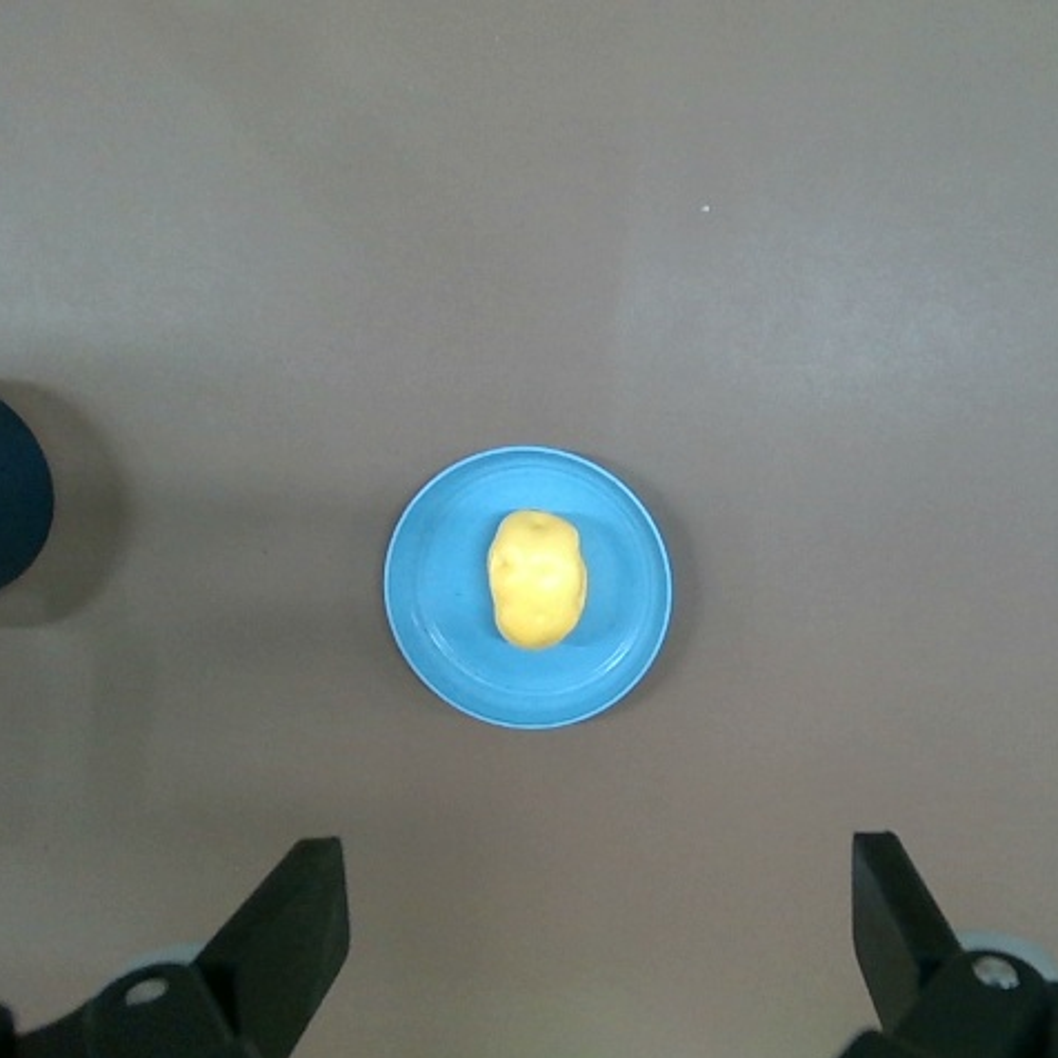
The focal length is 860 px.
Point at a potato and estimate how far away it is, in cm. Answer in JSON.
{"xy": [539, 581], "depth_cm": 55.4}
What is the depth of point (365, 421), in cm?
59.7
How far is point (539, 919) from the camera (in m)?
0.65
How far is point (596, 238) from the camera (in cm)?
57.4
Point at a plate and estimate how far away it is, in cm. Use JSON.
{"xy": [632, 599], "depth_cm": 60.1}
